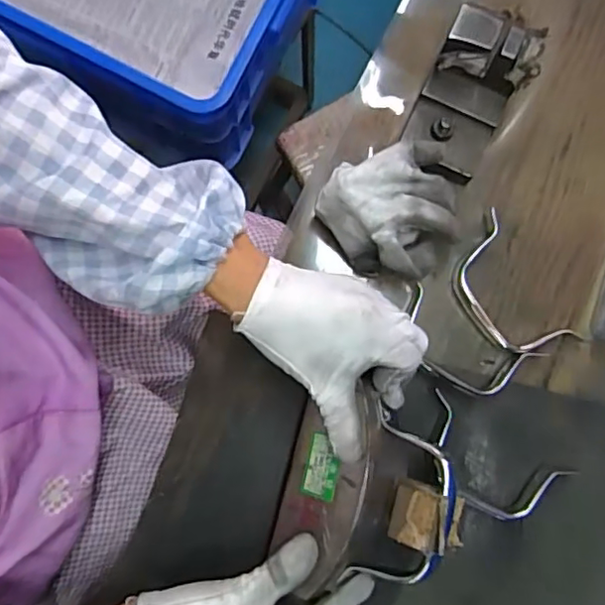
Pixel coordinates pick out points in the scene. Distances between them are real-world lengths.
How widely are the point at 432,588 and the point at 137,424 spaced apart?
0.260 metres

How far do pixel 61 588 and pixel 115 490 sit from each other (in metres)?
0.081

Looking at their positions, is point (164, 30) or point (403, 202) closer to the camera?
point (403, 202)

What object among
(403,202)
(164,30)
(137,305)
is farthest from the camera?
(164,30)

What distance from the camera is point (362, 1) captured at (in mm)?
1627

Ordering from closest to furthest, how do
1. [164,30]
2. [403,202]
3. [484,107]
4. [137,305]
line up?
[137,305]
[403,202]
[484,107]
[164,30]

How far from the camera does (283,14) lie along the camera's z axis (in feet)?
2.028

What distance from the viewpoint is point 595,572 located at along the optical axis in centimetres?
43.9

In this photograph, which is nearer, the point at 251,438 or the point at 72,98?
the point at 72,98

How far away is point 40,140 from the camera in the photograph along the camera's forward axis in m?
0.333

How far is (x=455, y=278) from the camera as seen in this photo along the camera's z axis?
45.4cm

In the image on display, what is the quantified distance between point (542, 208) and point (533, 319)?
89mm

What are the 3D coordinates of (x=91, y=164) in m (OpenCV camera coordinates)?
(-0.119, -0.078, 0.335)

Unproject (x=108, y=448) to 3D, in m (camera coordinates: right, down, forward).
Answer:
(-0.155, 0.117, 0.476)

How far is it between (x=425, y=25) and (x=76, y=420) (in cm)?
39.7

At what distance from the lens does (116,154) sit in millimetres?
344

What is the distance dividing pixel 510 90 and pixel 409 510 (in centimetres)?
30.7

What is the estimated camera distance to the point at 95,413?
40.5 cm

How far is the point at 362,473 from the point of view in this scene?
1.187ft

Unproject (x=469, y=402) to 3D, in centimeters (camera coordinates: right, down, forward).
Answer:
(12.5, 7.5, 44.5)

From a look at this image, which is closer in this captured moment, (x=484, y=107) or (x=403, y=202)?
(x=403, y=202)

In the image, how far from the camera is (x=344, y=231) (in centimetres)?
42.6

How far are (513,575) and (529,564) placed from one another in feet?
0.047
